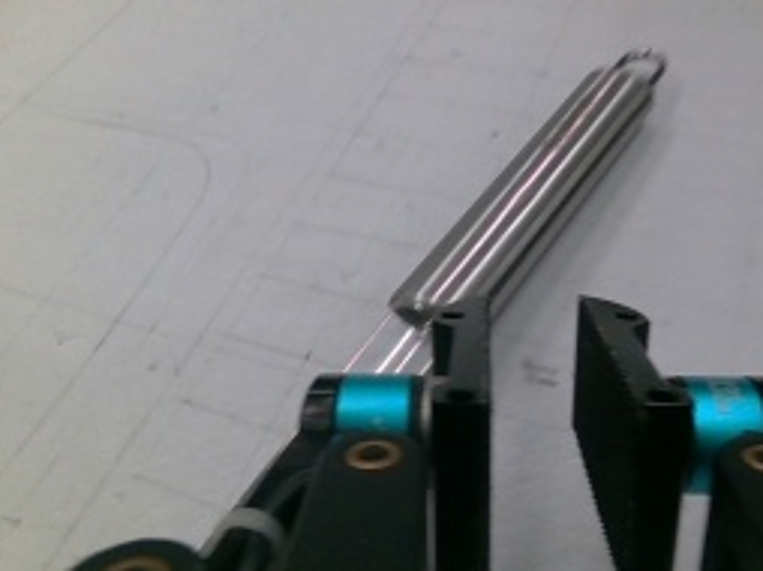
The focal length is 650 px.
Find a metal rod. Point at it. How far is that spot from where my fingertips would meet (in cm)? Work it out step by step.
Where the fingertips would meet: pixel (527, 364), depth: about 11.4 cm
Metal rod: pixel (479, 262), depth: about 15.5 cm
Ahead = object depth - fingertip depth = 15.5 - 11.4 = 4.1 cm
Right of the fingertips: about -0.8 cm
Down from the fingertips: about -2.1 cm
Straight-line distance = sqrt(ahead^2 + right^2 + down^2) = sqrt(4.1^2 + (-0.8)^2 + (-2.1)^2) = 4.7 cm
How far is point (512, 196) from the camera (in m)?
0.166
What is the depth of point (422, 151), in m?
0.199
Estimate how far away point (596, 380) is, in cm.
9.3
